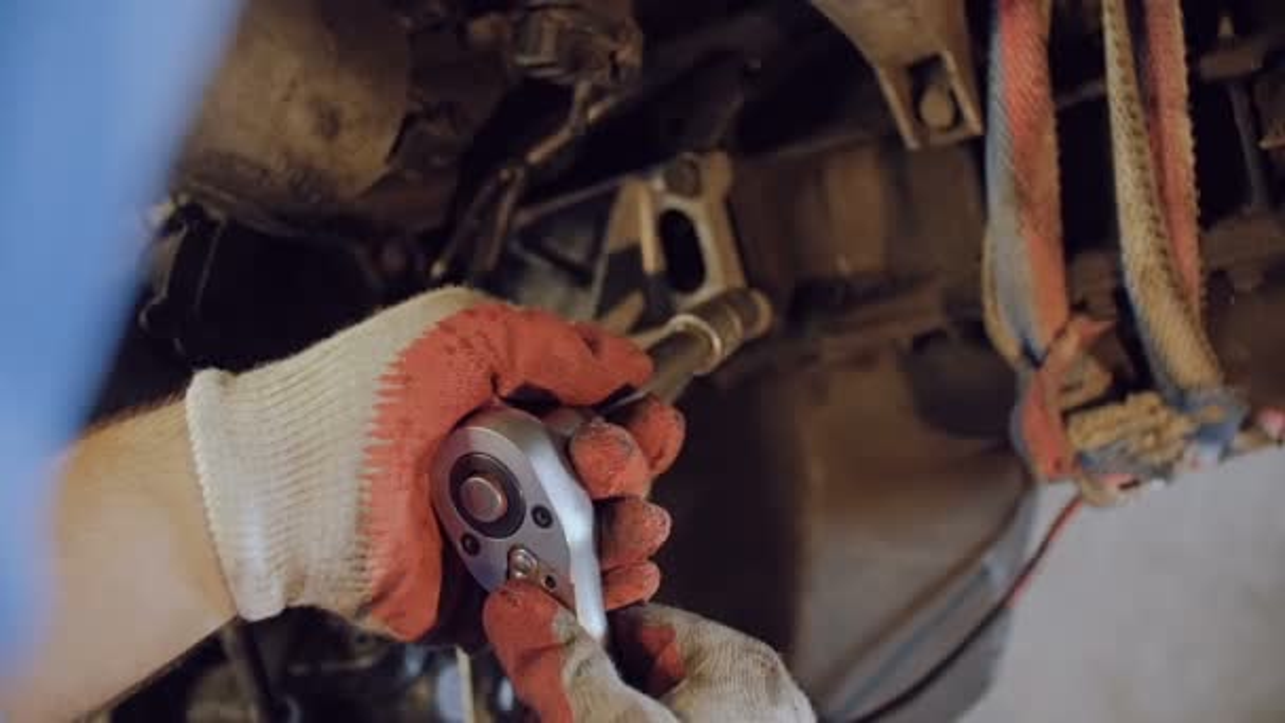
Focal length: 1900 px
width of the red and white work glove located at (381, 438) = 11.1 cm
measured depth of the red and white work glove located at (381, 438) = 66.7 cm
